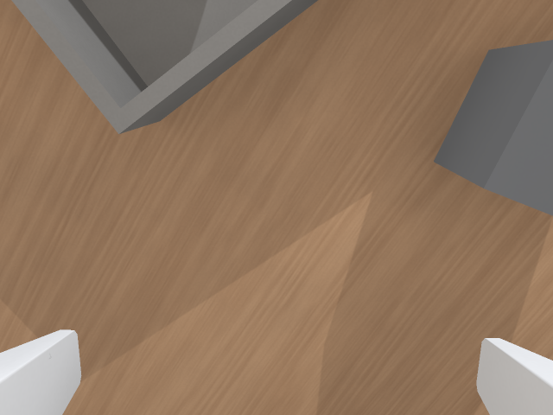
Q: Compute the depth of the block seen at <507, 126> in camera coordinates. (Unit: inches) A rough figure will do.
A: 5 inches.
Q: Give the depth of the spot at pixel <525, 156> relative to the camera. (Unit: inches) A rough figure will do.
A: 5 inches.
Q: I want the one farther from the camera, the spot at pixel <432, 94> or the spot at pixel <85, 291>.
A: The spot at pixel <85, 291>.
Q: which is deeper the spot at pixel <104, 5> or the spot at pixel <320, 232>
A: The spot at pixel <320, 232>.
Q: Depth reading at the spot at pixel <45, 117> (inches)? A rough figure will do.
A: 7 inches.
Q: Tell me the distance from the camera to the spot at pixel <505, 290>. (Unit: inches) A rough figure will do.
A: 7 inches.
